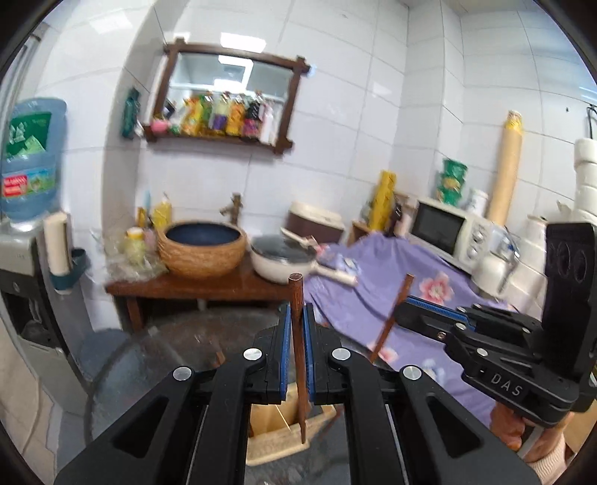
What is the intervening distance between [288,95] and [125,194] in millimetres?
933

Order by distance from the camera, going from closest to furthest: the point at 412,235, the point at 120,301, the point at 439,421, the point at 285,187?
the point at 439,421 → the point at 120,301 → the point at 412,235 → the point at 285,187

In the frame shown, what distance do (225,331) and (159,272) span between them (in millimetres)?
394

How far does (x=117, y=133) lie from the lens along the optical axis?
22.42 inches

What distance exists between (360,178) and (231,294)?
1043 mm

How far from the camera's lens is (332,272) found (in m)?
0.922

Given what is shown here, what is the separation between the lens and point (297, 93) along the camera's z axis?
1.022 m

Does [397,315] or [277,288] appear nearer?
[397,315]

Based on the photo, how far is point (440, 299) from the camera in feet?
2.617

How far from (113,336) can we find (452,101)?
2.176 m

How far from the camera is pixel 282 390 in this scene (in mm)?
64

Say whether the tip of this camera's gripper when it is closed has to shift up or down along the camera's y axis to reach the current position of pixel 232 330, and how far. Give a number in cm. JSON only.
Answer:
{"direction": "down", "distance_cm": 19.7}

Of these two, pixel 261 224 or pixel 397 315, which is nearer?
pixel 397 315

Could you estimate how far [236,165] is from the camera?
108.2cm

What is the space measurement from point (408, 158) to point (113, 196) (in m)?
1.554

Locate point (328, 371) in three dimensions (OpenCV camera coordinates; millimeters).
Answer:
(10, 41, 70)

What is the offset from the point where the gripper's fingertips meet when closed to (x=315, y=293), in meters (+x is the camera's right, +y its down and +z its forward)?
(0.074, 0.142, 0.810)

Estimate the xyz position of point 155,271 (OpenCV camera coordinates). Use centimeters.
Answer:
(-55.1, 7.9, 75.9)

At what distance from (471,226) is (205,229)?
1209 mm

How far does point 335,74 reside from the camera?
3.382 feet

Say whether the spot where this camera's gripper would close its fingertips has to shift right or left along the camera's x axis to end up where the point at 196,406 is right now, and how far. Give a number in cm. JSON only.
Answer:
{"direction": "left", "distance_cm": 3.3}

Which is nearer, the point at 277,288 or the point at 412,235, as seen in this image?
the point at 277,288

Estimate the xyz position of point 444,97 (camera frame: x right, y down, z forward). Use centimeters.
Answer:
(85.5, -89.5, 91.0)

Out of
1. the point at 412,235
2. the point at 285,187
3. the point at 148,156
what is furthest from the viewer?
the point at 285,187

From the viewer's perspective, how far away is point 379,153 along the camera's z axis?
1330mm

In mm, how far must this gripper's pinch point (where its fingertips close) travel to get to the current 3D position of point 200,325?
583

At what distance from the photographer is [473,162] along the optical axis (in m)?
0.999
